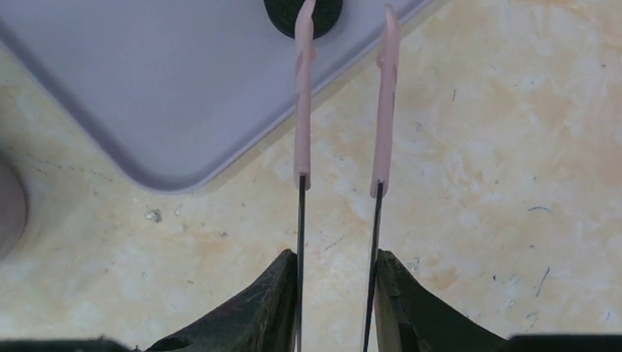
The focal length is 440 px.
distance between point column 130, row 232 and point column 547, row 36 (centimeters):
30
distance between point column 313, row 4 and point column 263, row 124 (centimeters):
8
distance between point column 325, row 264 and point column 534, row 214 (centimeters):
15
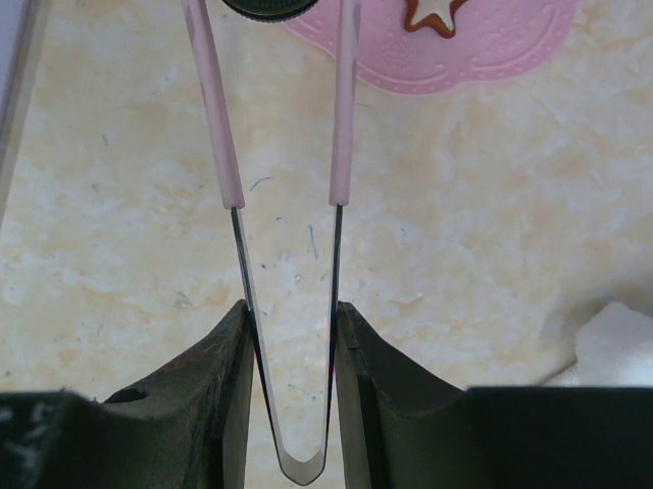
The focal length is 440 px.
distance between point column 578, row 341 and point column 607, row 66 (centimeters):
21
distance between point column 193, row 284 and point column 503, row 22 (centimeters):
28
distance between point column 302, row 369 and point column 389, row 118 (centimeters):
19
